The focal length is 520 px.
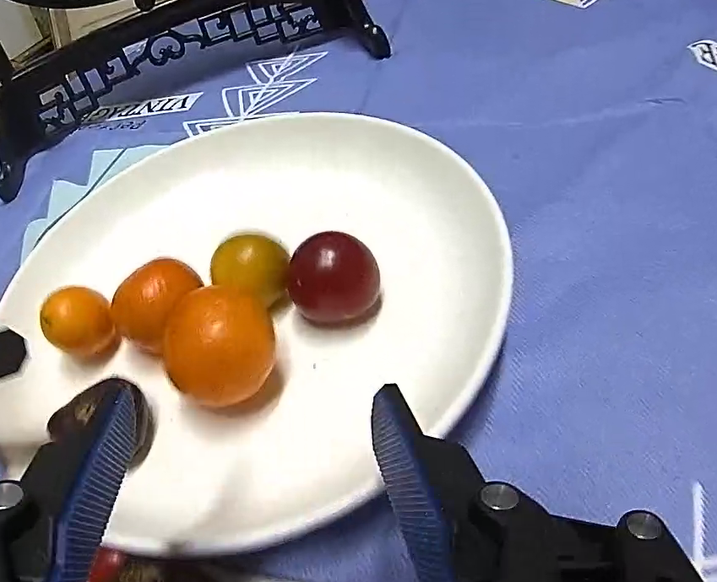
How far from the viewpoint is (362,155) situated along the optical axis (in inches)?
11.20

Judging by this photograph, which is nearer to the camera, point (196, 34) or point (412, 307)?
point (412, 307)

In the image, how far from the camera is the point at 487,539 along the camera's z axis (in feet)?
0.251

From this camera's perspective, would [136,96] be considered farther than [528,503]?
Yes

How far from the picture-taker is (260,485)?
18.0 cm

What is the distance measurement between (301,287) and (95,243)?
0.155 meters

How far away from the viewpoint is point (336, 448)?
186 millimetres

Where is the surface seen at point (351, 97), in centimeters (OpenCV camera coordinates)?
(-0.2, -15.1, 38.9)

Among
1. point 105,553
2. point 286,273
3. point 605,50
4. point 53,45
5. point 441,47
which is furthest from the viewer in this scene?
point 53,45

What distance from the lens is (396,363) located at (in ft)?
0.678

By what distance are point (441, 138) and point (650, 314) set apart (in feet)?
0.586

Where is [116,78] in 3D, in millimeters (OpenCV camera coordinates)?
(-231, -210, 438)

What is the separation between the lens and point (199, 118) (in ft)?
1.359

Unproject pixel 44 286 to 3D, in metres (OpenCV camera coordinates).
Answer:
(-0.176, -0.001, 0.255)

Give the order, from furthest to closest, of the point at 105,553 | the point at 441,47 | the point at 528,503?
the point at 441,47 → the point at 105,553 → the point at 528,503

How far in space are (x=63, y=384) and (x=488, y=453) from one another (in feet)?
0.646

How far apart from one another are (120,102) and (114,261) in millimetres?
266

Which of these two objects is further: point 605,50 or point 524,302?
point 605,50

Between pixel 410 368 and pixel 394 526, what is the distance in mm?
61

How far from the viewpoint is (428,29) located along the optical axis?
1.493ft

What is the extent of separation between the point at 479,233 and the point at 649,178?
0.128 m

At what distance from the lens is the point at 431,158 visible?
0.255m

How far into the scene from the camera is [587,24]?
407 millimetres
